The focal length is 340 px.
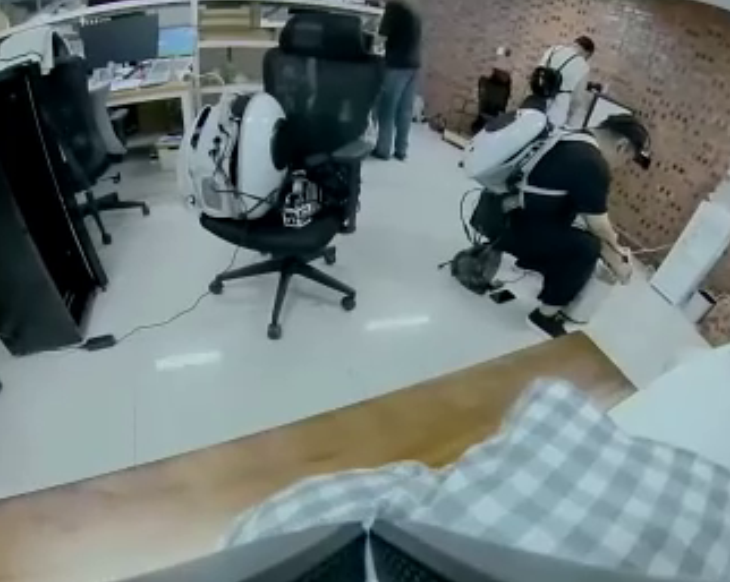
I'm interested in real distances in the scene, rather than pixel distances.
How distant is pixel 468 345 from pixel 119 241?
1.95 m

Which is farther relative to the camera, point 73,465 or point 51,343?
point 51,343

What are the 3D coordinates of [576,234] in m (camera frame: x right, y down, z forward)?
(0.886, -0.265, 1.340)

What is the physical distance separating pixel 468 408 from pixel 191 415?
3.297 ft

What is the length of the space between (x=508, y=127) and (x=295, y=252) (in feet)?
3.31

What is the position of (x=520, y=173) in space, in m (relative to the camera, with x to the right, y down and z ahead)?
(0.643, -0.511, 1.383)

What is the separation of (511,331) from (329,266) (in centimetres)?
96.5

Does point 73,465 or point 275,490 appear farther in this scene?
point 73,465

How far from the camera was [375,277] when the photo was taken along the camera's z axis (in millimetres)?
1763

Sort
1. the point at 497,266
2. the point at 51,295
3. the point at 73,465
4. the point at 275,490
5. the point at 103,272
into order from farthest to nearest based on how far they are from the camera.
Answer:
1. the point at 497,266
2. the point at 103,272
3. the point at 51,295
4. the point at 73,465
5. the point at 275,490

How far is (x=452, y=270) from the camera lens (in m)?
1.89

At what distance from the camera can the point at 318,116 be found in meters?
1.30

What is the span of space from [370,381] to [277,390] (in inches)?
13.53

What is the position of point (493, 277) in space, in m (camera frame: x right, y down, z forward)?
(0.696, -0.087, 1.836)

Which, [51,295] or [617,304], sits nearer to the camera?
[51,295]

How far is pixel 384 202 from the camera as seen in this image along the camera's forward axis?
2.51 meters

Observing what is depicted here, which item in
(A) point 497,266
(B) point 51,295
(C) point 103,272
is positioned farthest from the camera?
(A) point 497,266

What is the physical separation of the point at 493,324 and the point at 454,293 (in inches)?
10.43

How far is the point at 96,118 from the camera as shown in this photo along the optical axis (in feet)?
4.73

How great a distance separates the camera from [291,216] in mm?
1184

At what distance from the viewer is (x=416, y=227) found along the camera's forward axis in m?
2.27

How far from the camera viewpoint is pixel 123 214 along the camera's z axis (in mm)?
1984

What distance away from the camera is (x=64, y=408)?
3.068 feet
